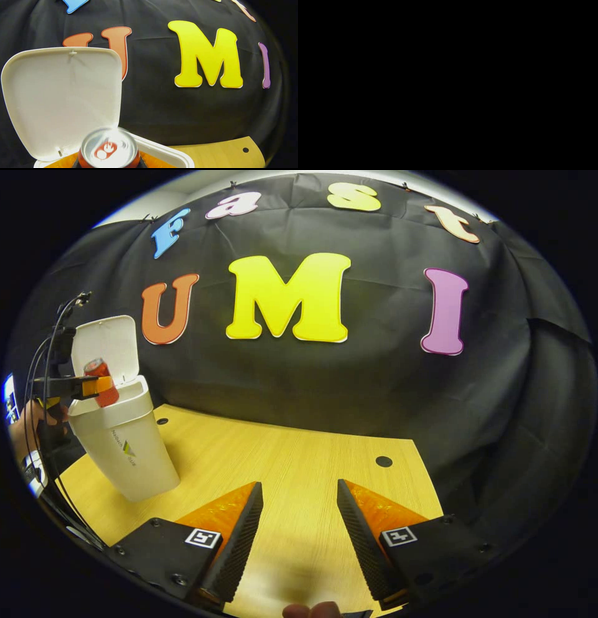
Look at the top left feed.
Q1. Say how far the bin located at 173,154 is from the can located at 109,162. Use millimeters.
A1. 123 millimeters.

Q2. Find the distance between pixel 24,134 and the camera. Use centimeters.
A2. 8.0 centimeters.

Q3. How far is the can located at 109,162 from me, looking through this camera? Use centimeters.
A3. 7.9 centimeters.

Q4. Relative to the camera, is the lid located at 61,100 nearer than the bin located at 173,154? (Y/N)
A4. Y.

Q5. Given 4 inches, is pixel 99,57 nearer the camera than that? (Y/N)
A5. N.

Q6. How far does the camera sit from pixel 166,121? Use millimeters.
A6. 473 millimeters.

